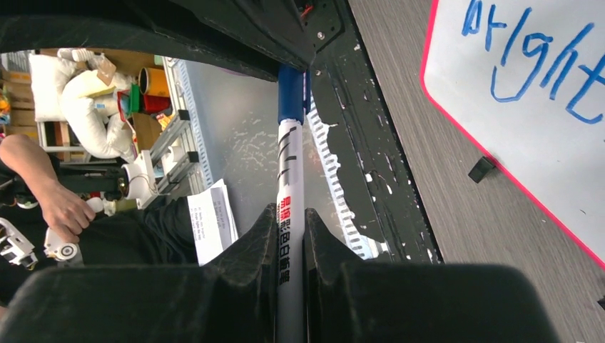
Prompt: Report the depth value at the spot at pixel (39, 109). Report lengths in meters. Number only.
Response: 2.785

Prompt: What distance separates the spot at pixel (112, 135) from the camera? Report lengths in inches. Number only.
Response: 104.6

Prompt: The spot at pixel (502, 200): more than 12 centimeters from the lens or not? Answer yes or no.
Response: Yes

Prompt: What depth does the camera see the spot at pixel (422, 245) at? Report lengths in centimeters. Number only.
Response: 37.5

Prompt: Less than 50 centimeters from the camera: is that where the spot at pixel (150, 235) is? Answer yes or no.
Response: No

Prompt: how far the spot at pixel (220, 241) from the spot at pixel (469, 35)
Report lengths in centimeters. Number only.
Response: 57.0

